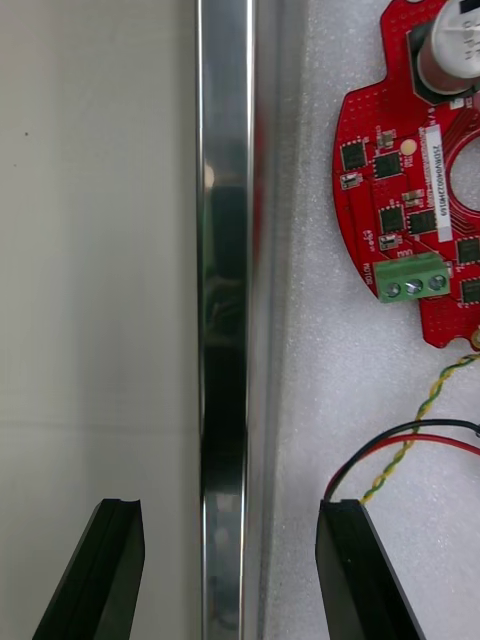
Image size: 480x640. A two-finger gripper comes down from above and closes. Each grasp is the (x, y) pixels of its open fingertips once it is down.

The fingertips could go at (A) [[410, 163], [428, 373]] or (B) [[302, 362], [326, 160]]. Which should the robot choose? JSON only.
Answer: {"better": "A", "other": "misses"}

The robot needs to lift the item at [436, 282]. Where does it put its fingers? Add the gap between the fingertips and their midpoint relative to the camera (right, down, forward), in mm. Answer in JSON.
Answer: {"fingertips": [[394, 217], [413, 334]], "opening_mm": 31, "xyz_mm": [44, -11, 101]}

